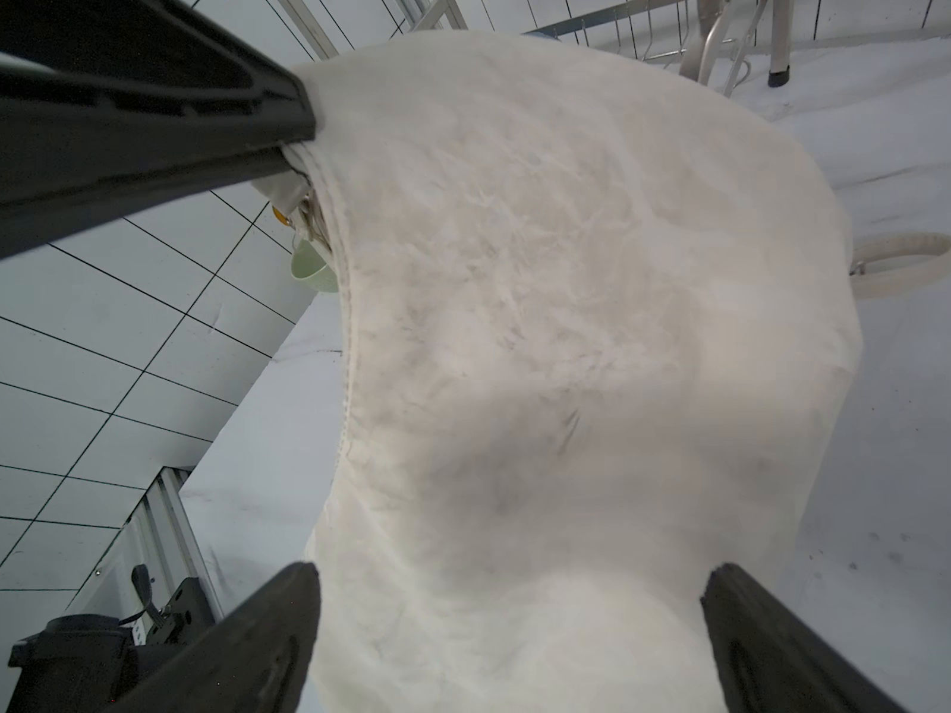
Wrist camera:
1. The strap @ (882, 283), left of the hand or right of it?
Right
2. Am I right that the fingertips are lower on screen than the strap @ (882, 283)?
Yes
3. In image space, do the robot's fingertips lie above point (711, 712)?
Yes
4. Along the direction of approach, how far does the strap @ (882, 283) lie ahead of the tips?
18.0 cm
